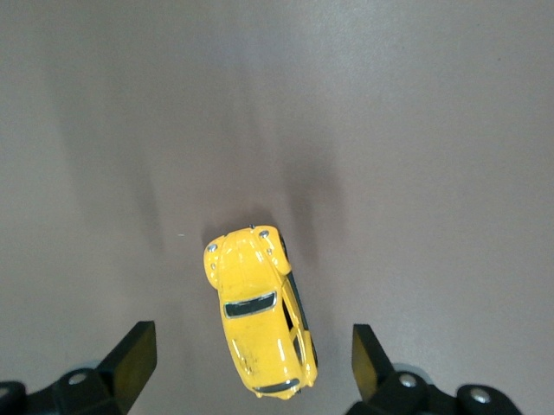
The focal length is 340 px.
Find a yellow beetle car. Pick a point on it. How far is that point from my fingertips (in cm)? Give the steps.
Where the fingertips would meet: pixel (257, 330), depth: about 16.4 cm
Yellow beetle car: pixel (247, 265), depth: about 18.4 cm
Ahead = object depth - fingertip depth = 18.4 - 16.4 = 2.0 cm
Right of the fingertips: about -0.7 cm
Down from the fingertips: about -2.8 cm
Straight-line distance = sqrt(ahead^2 + right^2 + down^2) = sqrt(2.0^2 + (-0.7)^2 + (-2.8)^2) = 3.5 cm
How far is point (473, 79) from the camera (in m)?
0.19
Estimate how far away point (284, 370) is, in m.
0.18
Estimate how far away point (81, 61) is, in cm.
20.0
